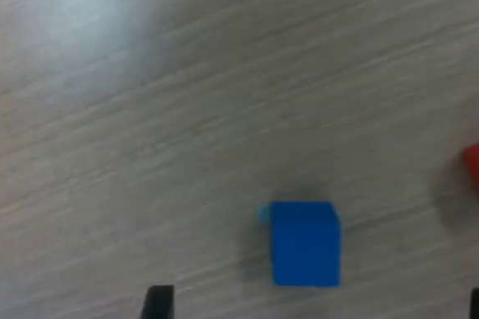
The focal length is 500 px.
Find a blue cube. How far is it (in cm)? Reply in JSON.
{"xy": [306, 227], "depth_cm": 19.3}
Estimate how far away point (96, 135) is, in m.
0.220
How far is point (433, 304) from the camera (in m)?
0.219
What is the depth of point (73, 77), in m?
0.217
